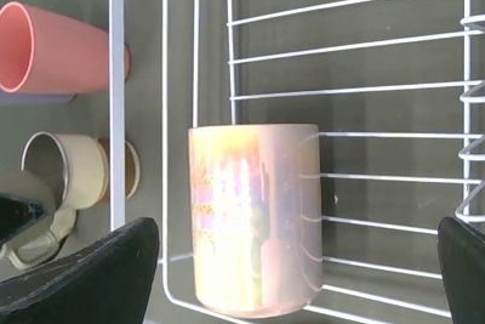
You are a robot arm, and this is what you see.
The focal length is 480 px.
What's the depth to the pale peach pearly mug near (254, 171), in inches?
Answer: Close to 10.8 in.
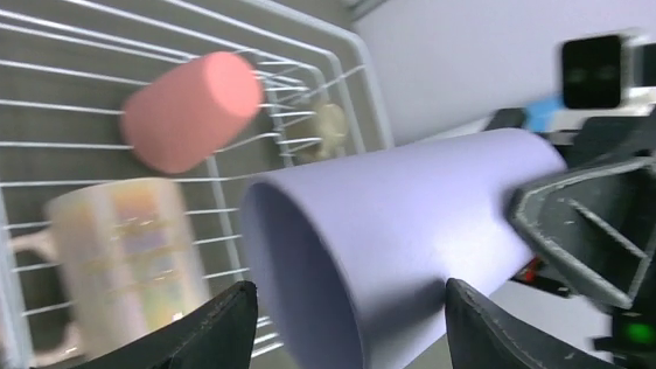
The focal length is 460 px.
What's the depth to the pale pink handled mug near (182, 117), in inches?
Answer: Close to 13.7 in.
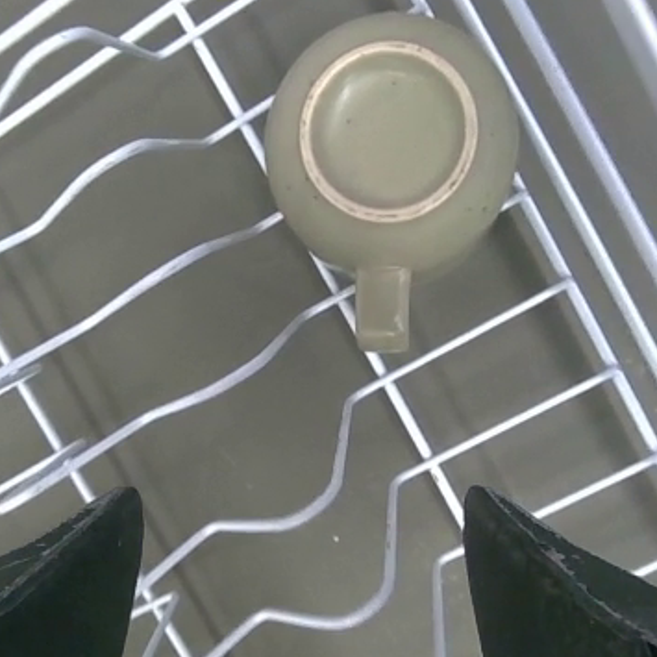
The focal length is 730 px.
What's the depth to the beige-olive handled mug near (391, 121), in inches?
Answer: Close to 6.4 in.
